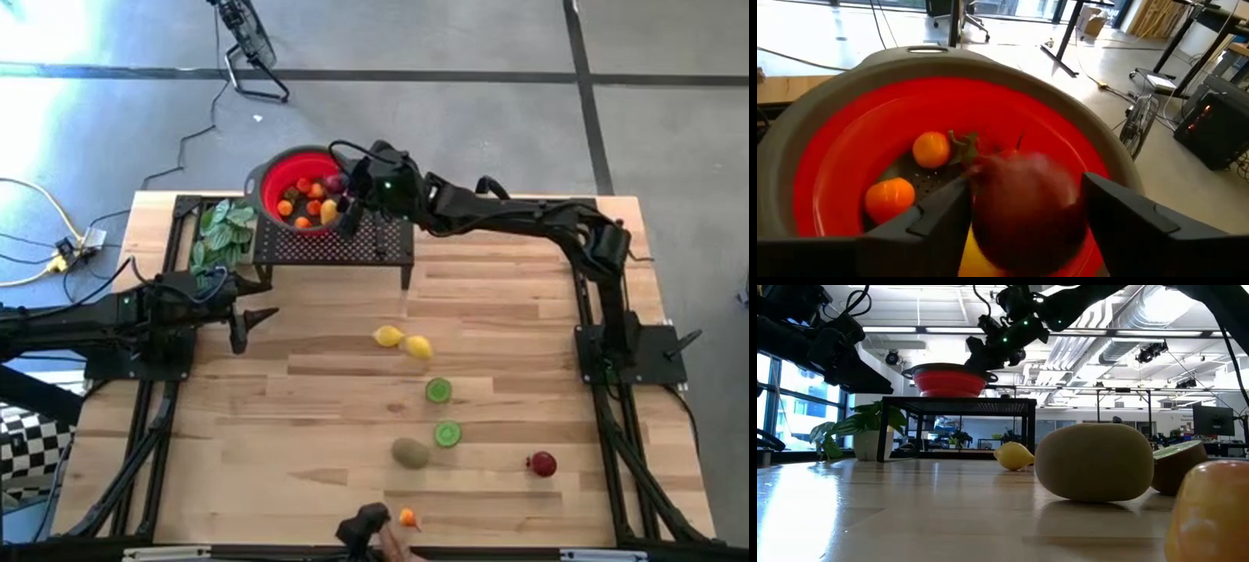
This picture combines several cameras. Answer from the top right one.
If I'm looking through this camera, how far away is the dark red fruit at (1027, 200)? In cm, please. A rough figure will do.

That's 9 centimeters.

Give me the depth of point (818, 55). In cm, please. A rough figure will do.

It's roughly 203 centimeters from the lens.

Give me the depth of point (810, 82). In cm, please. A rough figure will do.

That's 47 centimeters.

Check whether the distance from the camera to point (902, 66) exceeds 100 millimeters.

yes

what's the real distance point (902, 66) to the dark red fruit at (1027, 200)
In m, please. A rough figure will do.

Close to 0.15 meters.

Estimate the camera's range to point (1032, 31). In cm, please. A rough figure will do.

Roughly 362 centimeters from the viewpoint.

